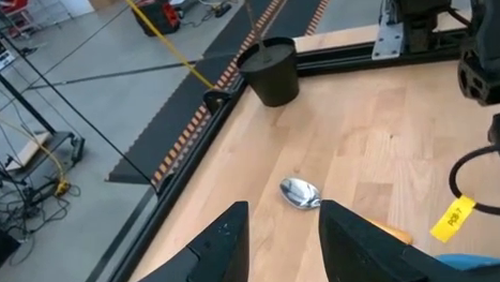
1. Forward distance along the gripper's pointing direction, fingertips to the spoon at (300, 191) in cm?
about 34.7 cm
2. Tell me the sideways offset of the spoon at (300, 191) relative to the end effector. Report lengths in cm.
5.3 cm to the right
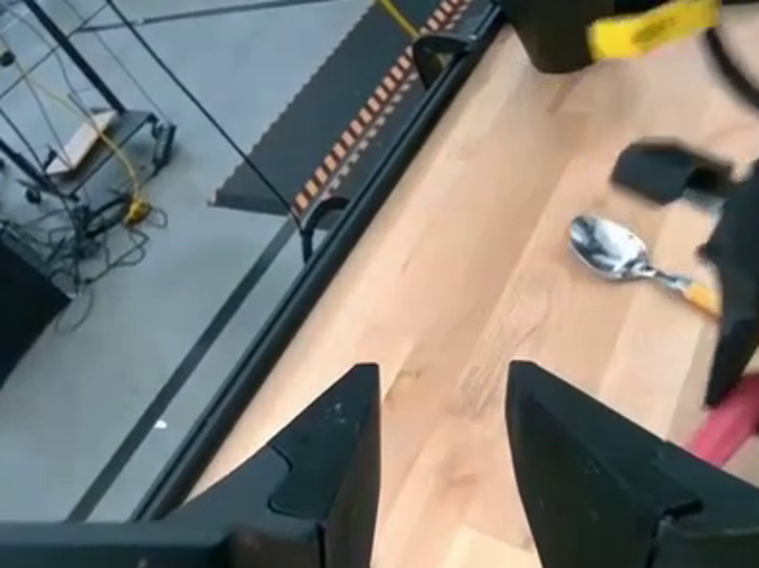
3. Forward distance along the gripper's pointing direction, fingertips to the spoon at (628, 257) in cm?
about 31.4 cm
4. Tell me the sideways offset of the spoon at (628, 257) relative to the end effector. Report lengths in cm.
15.4 cm to the right
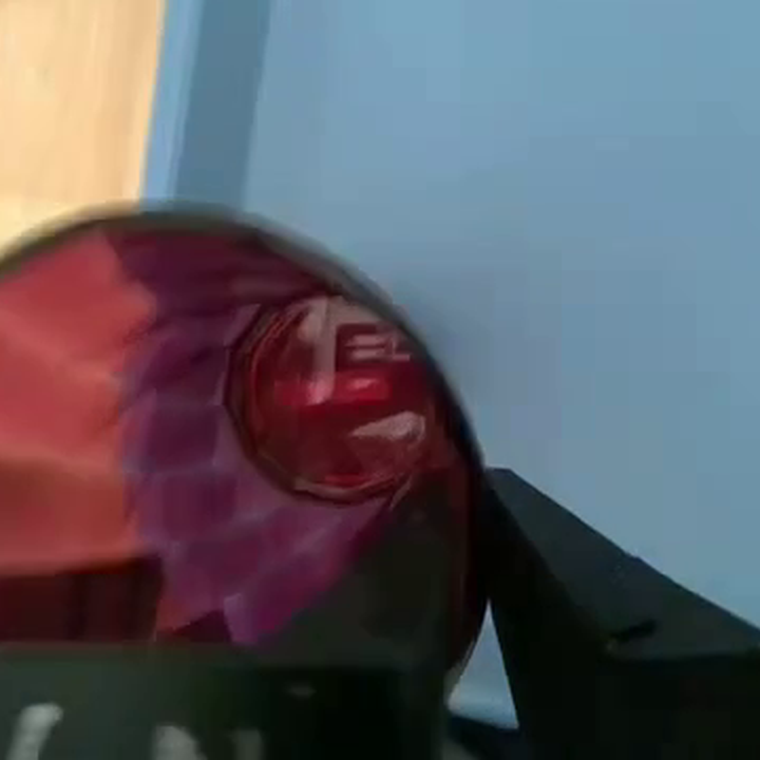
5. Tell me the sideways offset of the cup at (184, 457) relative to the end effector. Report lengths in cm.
4.4 cm to the left
